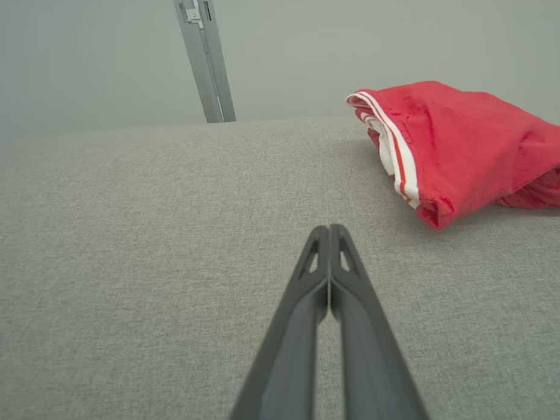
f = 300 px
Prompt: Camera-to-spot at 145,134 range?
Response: 40.9 cm

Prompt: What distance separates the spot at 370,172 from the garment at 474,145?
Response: 9.8 cm

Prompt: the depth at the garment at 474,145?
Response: 20.6 cm

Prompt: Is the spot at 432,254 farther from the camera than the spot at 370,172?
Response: No

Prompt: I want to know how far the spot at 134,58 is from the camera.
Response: 62.8 cm

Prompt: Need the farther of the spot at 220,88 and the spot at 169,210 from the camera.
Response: The spot at 220,88

